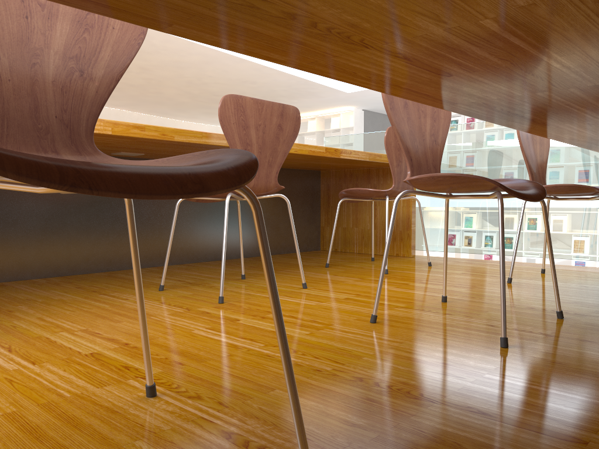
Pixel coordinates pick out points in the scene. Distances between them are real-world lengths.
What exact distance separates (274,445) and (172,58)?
8.09m

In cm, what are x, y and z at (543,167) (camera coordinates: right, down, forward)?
(108, -25, 230)

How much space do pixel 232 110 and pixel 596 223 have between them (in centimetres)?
200

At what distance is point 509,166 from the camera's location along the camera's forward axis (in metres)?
2.90

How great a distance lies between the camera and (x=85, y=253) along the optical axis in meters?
2.41

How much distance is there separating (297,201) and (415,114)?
77.1 inches

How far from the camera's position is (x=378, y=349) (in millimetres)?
1168

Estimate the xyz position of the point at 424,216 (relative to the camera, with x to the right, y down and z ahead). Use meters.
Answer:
(0.78, -0.05, 3.23)

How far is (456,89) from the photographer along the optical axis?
1.04 metres

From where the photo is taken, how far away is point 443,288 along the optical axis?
171cm

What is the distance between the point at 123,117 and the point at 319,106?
4390mm

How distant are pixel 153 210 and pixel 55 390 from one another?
1821 millimetres

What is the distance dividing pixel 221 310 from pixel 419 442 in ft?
3.20

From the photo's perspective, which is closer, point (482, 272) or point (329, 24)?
point (329, 24)

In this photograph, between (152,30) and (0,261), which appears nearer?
(0,261)

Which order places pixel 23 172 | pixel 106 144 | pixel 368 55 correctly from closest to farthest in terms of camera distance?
pixel 23 172
pixel 368 55
pixel 106 144

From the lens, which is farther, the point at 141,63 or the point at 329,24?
the point at 141,63

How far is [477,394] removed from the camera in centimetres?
89

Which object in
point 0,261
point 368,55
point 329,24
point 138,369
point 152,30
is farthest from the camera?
point 152,30

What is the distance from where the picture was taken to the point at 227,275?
2362mm

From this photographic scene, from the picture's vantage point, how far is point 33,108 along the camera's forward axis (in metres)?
0.70

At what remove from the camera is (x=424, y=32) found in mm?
694

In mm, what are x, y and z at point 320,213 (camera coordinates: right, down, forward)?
(145, -80, 3629)
